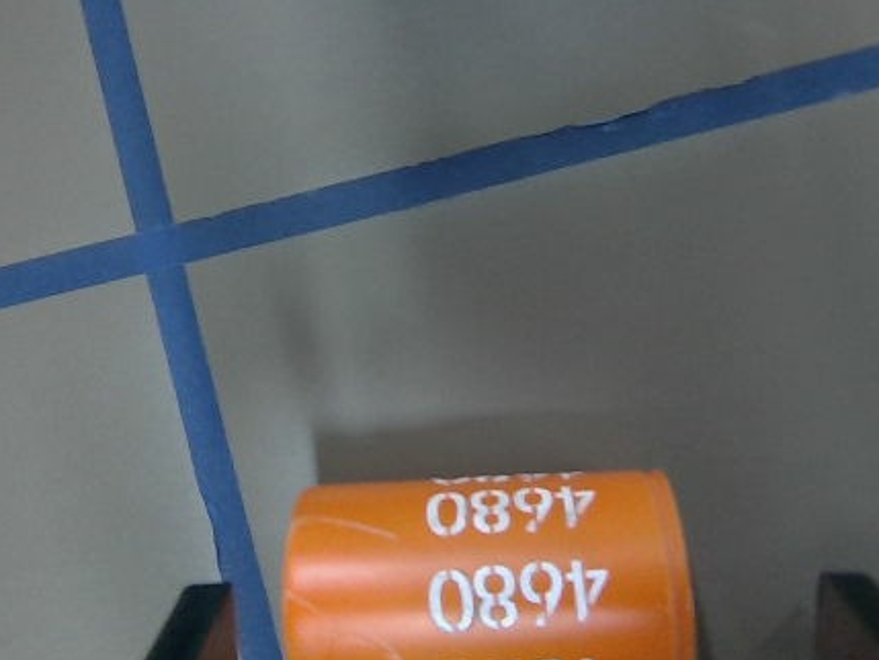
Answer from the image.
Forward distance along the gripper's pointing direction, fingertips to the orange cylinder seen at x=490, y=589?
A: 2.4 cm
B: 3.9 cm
A
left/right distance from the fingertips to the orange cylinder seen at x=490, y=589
0.4 cm left.
